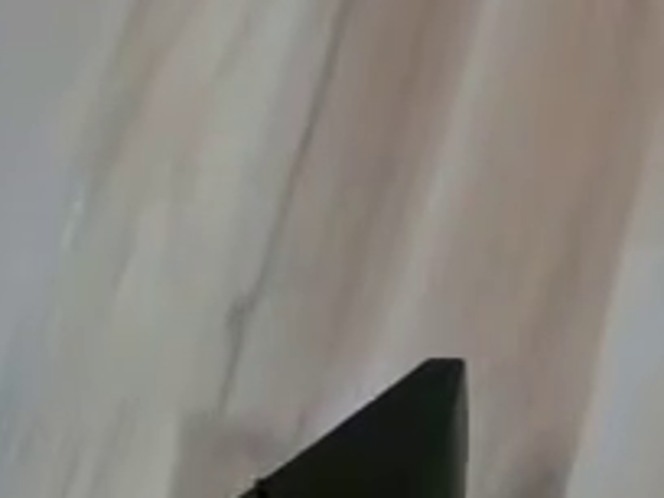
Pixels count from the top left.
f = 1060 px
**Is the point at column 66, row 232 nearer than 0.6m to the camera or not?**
yep

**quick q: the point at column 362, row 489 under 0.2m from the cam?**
yep

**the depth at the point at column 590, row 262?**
approx. 0.218m

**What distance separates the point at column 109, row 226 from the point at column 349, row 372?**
approx. 0.069m

